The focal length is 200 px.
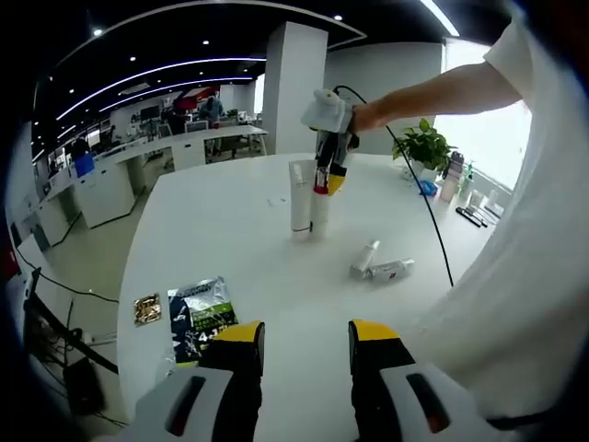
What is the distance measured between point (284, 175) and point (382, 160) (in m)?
0.868

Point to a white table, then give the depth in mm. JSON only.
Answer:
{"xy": [276, 276], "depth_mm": 360}

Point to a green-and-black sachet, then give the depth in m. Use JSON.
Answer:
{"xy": [201, 319], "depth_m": 0.262}

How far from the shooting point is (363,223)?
0.540 m

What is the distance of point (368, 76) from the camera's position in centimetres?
219.7

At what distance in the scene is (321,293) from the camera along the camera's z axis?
33.7 cm

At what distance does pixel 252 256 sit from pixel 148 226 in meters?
0.363

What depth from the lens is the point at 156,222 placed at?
1.527 feet

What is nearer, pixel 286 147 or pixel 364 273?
pixel 364 273

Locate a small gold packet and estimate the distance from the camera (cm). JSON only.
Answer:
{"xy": [146, 308], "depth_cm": 25.1}

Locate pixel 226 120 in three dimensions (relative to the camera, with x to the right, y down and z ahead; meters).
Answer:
(-1.374, -2.031, 2.879)

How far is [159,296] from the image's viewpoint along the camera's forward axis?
27.9cm

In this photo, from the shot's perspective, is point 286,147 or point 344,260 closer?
point 344,260

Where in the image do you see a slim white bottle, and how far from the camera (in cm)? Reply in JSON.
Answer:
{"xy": [364, 259], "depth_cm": 39.2}

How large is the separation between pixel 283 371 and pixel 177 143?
2.388 metres

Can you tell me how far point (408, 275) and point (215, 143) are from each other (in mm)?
3366

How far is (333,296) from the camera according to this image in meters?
0.331

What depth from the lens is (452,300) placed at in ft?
1.047

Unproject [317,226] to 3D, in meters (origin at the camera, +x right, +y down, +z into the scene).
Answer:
(0.033, -0.014, 0.441)

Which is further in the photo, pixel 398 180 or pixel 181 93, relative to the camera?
pixel 181 93

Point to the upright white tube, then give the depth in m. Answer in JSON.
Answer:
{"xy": [300, 200], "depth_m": 0.395}

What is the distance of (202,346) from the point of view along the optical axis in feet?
0.739

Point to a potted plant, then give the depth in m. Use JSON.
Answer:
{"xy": [423, 147], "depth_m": 0.823}
